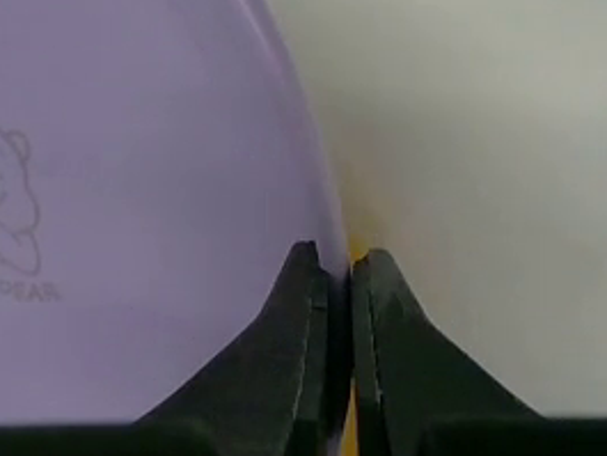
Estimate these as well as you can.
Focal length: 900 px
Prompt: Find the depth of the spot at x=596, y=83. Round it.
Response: 31 cm.

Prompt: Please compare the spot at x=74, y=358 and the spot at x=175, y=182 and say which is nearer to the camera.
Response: The spot at x=175, y=182.

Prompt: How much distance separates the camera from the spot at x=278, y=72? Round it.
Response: 14 cm.

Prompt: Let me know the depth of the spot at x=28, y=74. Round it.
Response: 18 cm.

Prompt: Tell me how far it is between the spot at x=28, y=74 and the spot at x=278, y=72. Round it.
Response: 7 cm.

